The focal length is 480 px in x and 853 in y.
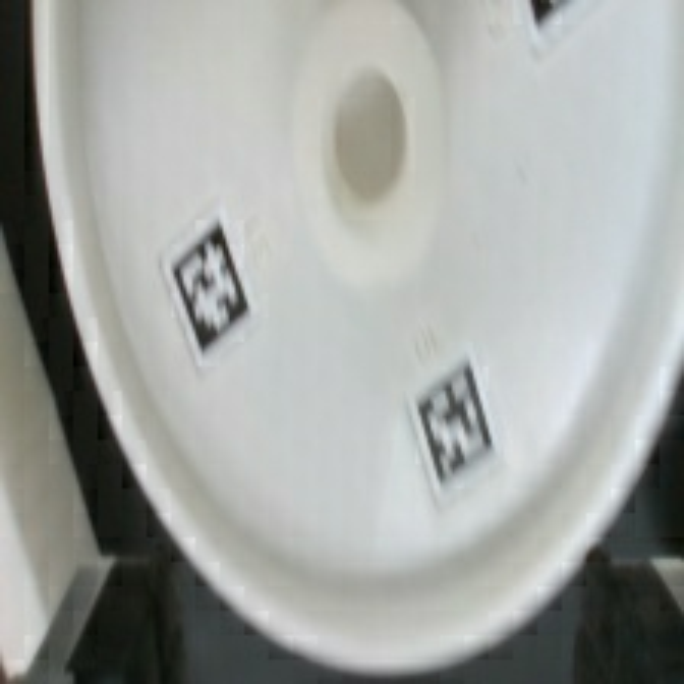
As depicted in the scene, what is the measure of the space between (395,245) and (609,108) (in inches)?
2.88

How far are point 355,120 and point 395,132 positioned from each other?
1.4 cm

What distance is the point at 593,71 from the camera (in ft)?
0.511

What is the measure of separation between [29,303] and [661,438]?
23.6 cm

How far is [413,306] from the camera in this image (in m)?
0.173

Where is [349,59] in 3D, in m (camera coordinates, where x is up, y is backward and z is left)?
(0.052, -0.160, -0.001)

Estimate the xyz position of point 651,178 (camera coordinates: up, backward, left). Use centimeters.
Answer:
(2.9, -15.9, -10.0)

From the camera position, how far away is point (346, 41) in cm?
15.9

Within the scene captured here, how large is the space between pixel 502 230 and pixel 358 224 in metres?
0.050

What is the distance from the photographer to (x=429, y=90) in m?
0.161

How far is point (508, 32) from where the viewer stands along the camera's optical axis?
0.156 metres

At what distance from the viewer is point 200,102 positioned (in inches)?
6.50

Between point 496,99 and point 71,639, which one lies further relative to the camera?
point 496,99

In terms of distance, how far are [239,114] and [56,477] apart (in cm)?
10.2

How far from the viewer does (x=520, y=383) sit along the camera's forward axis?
175 mm

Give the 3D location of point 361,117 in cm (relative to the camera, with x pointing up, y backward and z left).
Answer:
(4.2, -16.3, -0.5)

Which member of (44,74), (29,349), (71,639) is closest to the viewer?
(71,639)

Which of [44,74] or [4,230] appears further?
[4,230]

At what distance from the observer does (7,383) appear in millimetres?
168

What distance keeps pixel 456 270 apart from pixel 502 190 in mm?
21

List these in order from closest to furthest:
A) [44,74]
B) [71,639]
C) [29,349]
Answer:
[71,639]
[44,74]
[29,349]

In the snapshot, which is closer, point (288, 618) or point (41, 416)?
point (288, 618)

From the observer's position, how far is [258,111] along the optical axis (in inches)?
6.49
